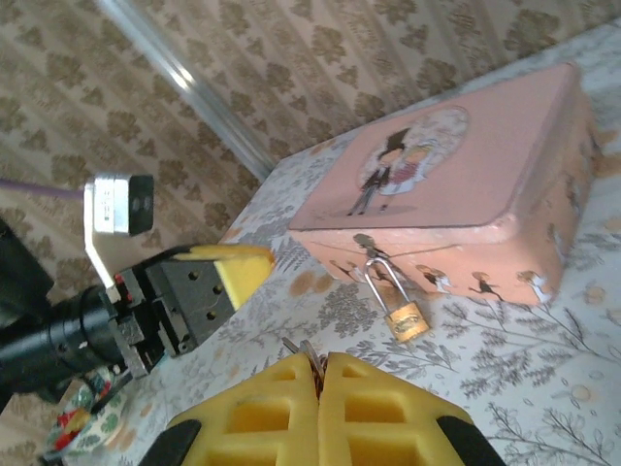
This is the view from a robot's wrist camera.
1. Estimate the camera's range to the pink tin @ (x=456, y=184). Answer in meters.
0.274 m
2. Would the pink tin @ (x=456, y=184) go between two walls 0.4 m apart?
Yes
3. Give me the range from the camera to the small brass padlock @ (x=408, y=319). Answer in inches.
12.0 in
